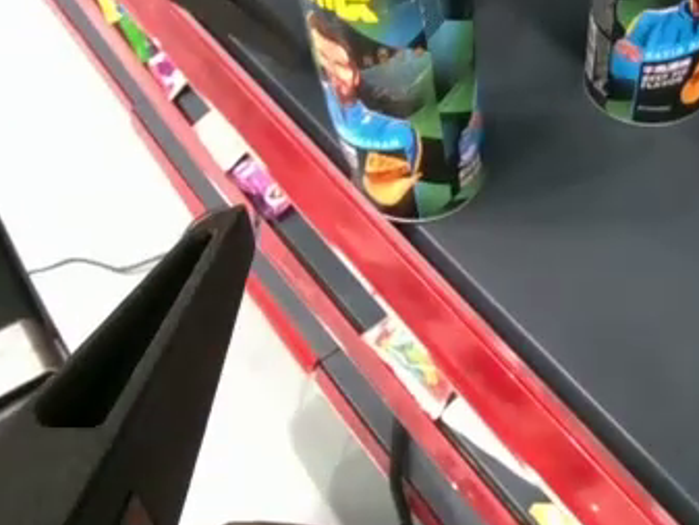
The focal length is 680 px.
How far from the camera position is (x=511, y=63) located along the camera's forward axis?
14.51 inches

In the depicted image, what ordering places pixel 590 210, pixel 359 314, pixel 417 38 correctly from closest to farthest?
1. pixel 417 38
2. pixel 590 210
3. pixel 359 314

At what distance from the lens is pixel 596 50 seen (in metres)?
0.309

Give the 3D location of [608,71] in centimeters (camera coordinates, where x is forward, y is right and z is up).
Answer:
(30.7, 12.3, 9.1)

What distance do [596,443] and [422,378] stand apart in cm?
46.7

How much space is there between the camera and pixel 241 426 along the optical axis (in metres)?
1.306

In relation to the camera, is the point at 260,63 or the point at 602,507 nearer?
the point at 602,507

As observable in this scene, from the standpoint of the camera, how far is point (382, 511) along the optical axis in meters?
1.141

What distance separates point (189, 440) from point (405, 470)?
1.031 metres

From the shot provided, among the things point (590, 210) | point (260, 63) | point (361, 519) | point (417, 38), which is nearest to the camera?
point (417, 38)

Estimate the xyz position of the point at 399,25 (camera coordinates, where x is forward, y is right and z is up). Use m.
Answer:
(0.217, 0.016, 0.075)

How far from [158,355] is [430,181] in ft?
0.676

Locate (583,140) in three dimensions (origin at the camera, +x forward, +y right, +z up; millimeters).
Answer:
(326, 117, 61)

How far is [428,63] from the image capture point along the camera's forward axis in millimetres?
232

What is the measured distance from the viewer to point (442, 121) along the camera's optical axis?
0.257 metres

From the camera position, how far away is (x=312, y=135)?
1.239 feet

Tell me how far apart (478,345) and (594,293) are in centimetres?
5.4

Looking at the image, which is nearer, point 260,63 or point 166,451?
point 166,451

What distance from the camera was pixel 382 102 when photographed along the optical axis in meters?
0.246

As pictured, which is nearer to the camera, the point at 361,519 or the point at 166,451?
the point at 166,451

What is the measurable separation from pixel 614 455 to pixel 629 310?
2.41 inches

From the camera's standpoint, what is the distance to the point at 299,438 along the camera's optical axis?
1254 millimetres

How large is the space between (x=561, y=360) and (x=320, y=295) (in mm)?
561
